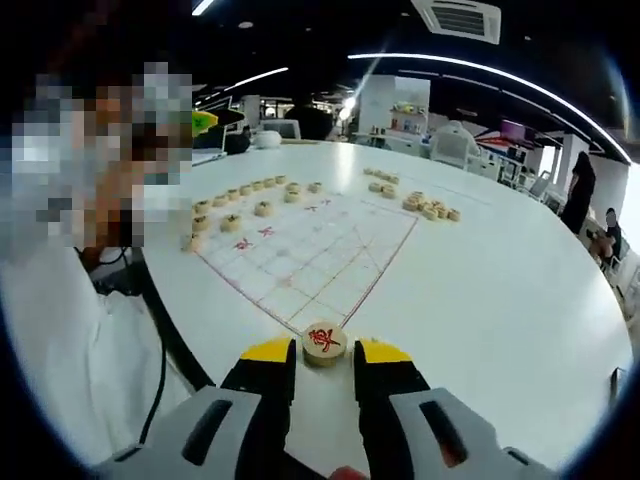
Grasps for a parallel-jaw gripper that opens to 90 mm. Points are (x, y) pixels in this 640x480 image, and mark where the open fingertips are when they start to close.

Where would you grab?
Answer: [[174, 254], [209, 238]]

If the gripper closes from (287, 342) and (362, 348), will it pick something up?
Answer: Yes

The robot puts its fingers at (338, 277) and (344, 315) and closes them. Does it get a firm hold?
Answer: No

